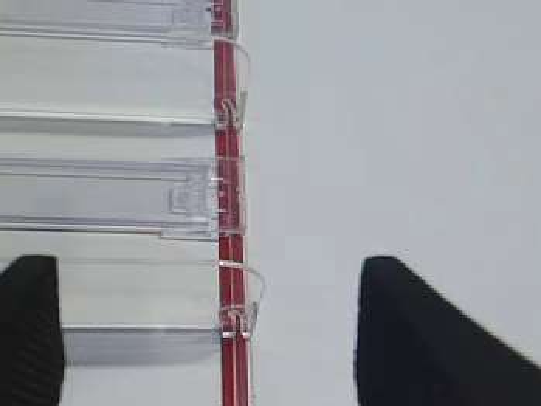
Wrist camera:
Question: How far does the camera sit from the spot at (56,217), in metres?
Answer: Around 0.317 m.

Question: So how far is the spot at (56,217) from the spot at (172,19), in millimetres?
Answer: Roughly 133 mm in a straight line.

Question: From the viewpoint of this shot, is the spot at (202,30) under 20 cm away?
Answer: No

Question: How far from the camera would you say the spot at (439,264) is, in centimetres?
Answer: It's about 34.2 cm away.

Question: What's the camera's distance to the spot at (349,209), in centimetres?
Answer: Depth: 34.8 cm.

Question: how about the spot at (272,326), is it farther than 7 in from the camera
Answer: Yes

